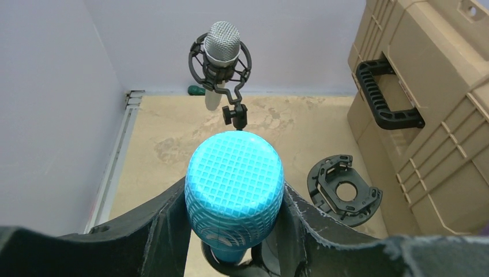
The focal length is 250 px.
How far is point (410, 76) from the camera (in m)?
0.354
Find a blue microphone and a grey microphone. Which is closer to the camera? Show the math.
Blue microphone: at (234, 171), depth ~ 9.5 cm
Grey microphone: at (221, 40), depth ~ 30.5 cm
Compare the depths: 9.5 < 30.5
Closer to the camera: blue microphone
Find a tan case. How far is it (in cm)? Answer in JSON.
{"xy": [427, 161], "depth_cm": 32.9}
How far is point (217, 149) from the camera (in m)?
0.100
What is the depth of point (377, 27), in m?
0.432
